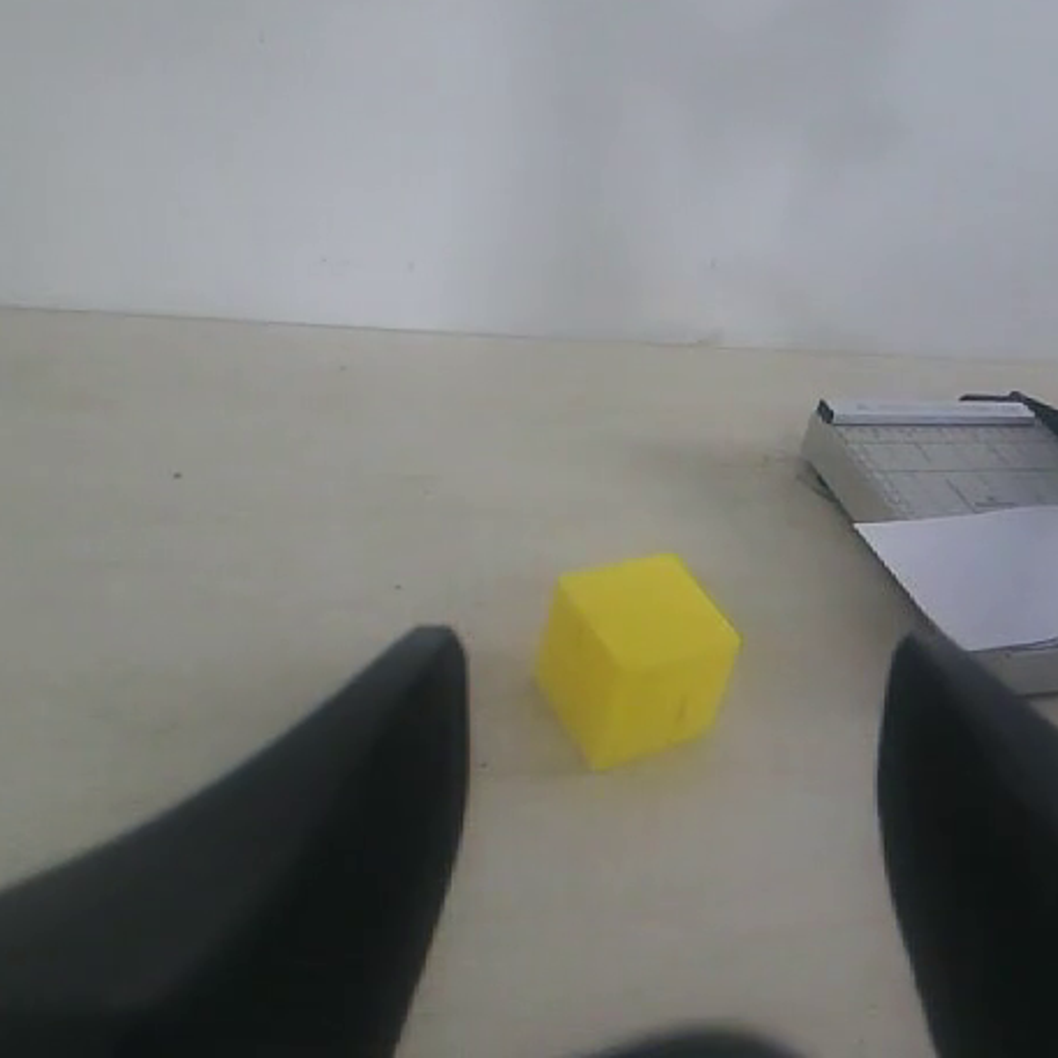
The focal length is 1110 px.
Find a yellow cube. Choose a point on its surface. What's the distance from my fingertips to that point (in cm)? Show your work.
Where the fingertips would meet: at (678, 712), depth ≈ 12.1 cm
Yellow cube: at (637, 654), depth ≈ 45.5 cm
Ahead = object depth − fingertip depth = 45.5 − 12.1 = 33.4 cm
Right of the fingertips ≈ -1.7 cm
Down from the fingertips ≈ 5.4 cm
Total distance = √(ahead² + right² + down²) = √(33.4² + (-1.7)² + 5.4²) = 33.9 cm
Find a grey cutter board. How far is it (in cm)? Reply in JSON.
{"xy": [915, 457], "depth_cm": 69.2}
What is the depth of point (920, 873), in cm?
10.6
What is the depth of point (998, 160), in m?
0.819
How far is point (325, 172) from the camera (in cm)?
66.7
